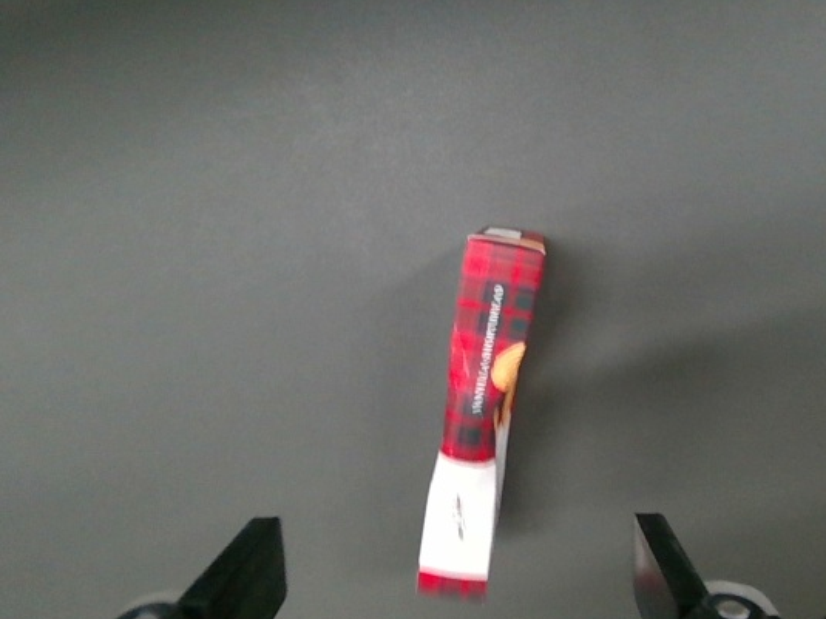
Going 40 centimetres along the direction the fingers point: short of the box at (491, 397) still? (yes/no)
no
